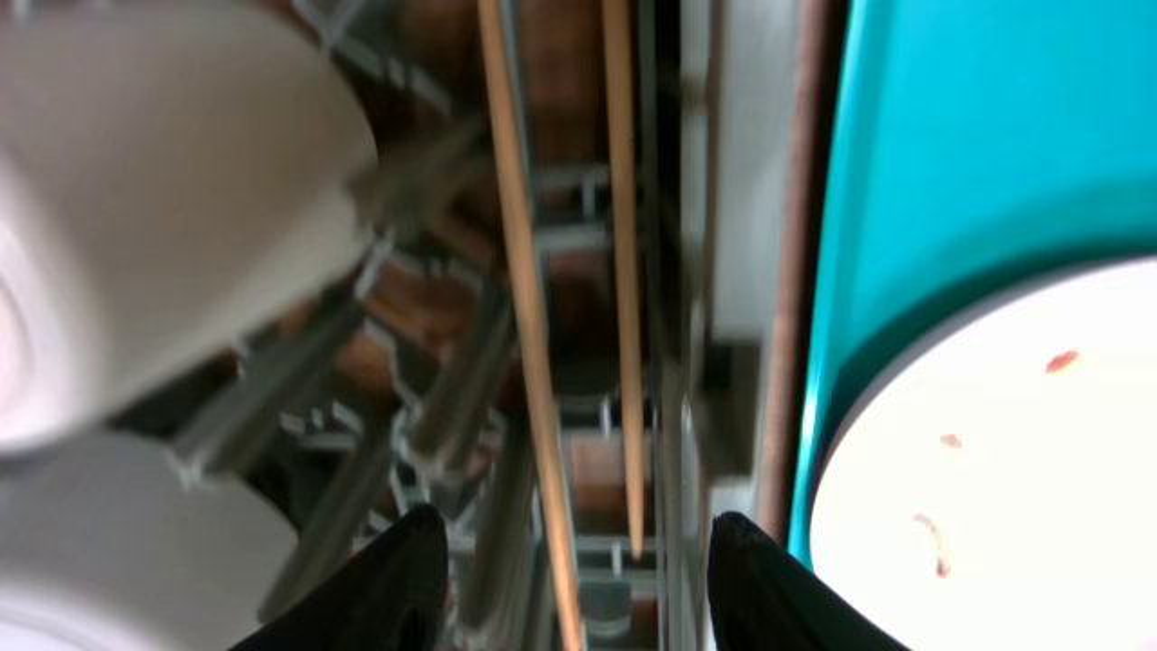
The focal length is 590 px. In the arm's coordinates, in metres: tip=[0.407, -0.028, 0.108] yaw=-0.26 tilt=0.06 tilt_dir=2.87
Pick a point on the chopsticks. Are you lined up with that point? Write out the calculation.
Chopsticks: pixel (521, 272)
Where the gripper would land: (598, 296)
Error right in the picture ≈ -0.021 m
Error up in the picture ≈ 0.015 m
Picture right, in the arm's axes = (cos(yaw), sin(yaw)) = (cos(-0.26), sin(-0.26)) = (0.966, -0.257)
Picture up, in the arm's axes = (-sin(yaw), cos(yaw)) = (0.257, 0.966)
Move = error right · picture right + error up · picture up = -0.021 · (0.966, -0.257) + 0.015 · (0.257, 0.966) = (-0.016, 0.020) m
New position = tip + move = (0.407, -0.028) + (-0.016, 0.020) = (0.391, -0.008) m
Length of the move = √((-0.016)² + 0.020²) = 0.026 m
Lined up (within 0.02 m)? 0.026 ≥ 0.02, so no
